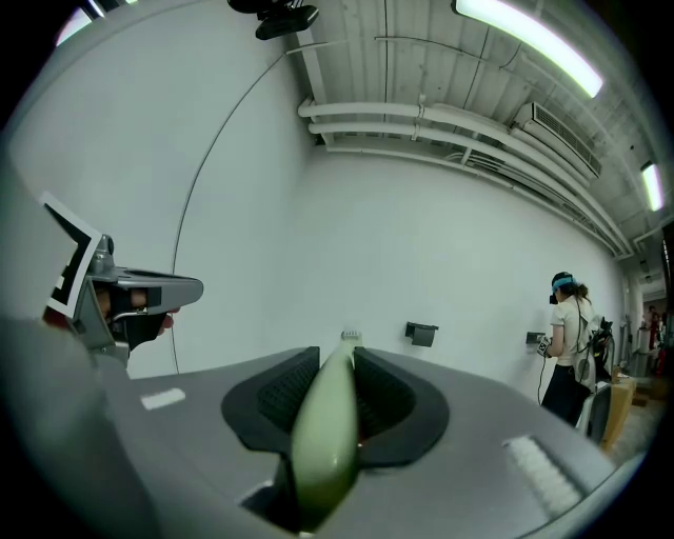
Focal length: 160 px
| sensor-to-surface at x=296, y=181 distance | 51 in |
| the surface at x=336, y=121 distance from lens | 42 in |
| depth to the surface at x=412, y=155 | 46 in |
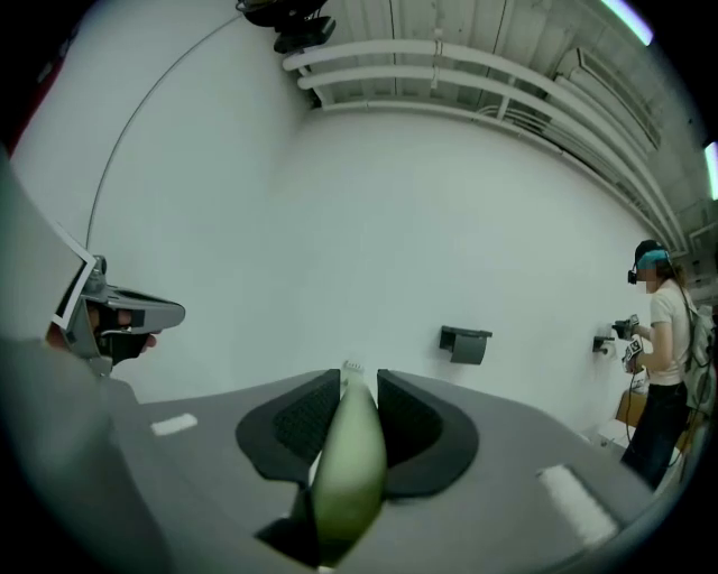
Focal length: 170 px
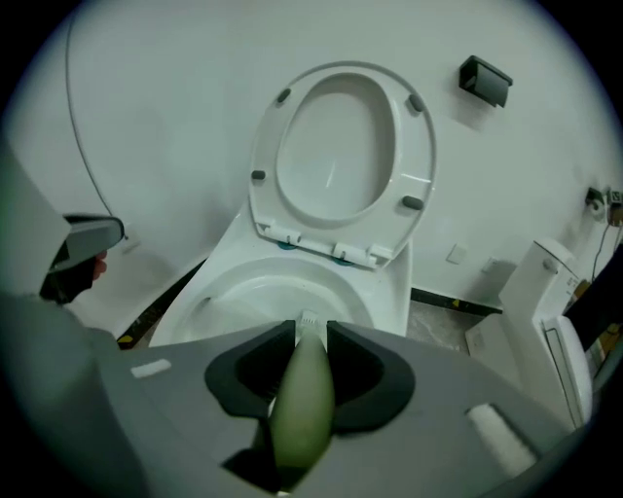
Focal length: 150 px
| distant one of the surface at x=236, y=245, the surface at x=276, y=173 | the surface at x=236, y=245 |
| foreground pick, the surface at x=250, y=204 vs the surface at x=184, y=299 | the surface at x=184, y=299 |
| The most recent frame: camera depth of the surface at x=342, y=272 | 12 in |
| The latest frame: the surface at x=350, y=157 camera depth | 10 in |
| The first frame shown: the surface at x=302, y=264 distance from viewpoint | 45 in |
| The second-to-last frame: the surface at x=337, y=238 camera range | 31 in |
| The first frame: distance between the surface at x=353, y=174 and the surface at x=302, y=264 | 36 in |
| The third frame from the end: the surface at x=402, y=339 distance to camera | 36 in |
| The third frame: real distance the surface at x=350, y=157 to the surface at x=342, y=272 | 9 in |
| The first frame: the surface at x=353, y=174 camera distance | 50 in |
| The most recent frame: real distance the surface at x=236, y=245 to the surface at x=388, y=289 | 14 in |
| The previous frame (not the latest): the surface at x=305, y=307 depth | 29 in |
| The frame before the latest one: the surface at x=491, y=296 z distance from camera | 25 in |
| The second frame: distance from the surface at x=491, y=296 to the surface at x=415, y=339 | 15 in |
